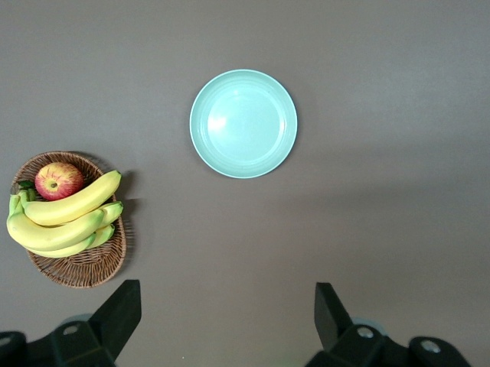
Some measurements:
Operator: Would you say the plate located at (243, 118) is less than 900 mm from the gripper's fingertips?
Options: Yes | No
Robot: Yes
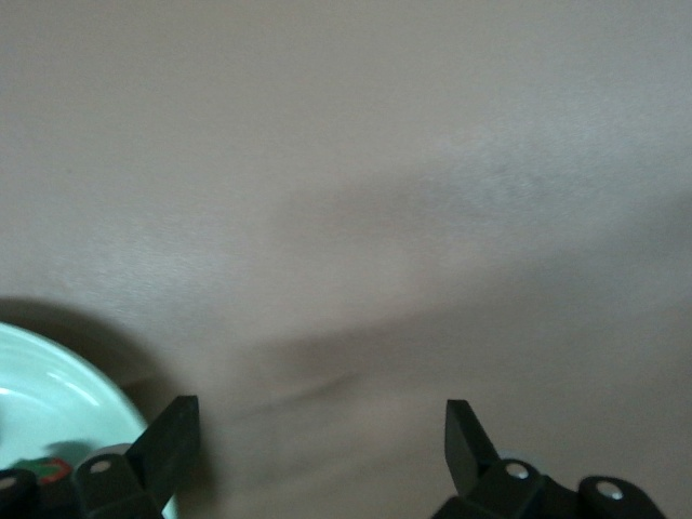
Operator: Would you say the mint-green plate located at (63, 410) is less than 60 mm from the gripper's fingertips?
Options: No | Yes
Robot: No
